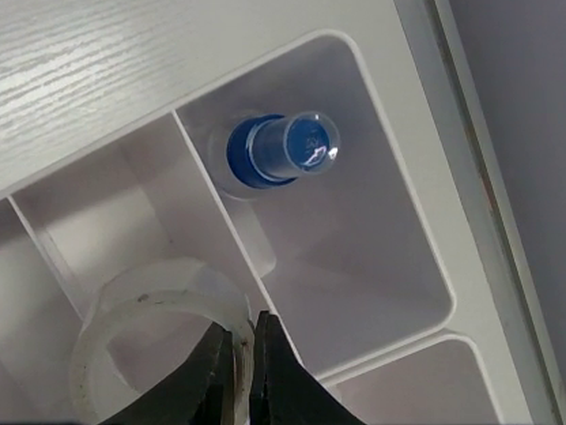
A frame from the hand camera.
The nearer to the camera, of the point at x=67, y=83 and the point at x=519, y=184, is the point at x=67, y=83.
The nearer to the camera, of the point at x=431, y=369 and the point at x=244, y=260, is the point at x=244, y=260.
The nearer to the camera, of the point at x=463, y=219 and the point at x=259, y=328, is the point at x=259, y=328.
